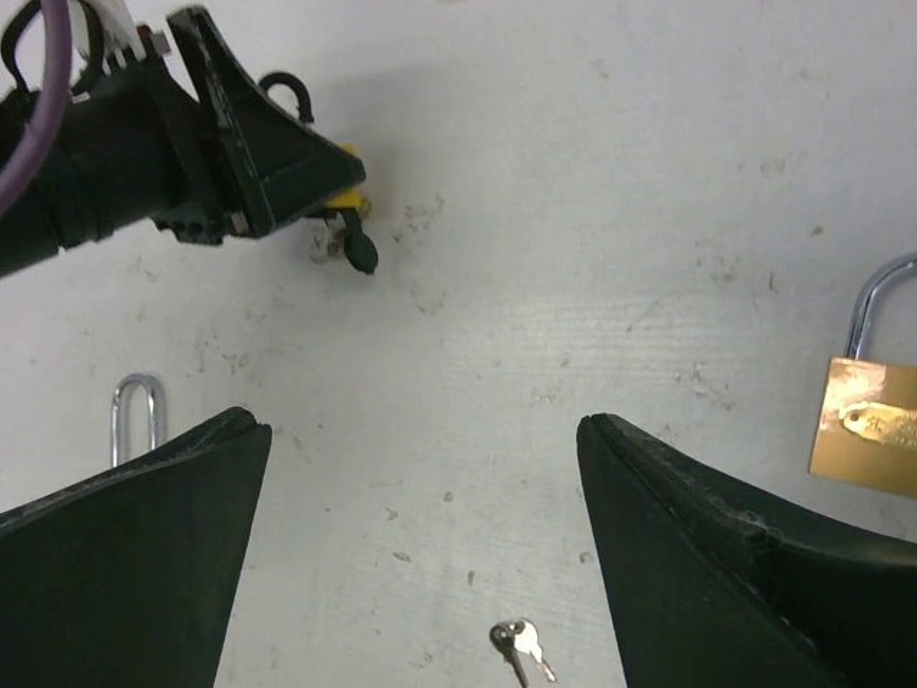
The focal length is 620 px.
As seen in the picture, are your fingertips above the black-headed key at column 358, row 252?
No.
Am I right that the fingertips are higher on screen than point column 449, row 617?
Yes.
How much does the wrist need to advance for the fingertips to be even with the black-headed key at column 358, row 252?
Roughly 7.3 in.
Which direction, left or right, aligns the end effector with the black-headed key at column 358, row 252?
Left.
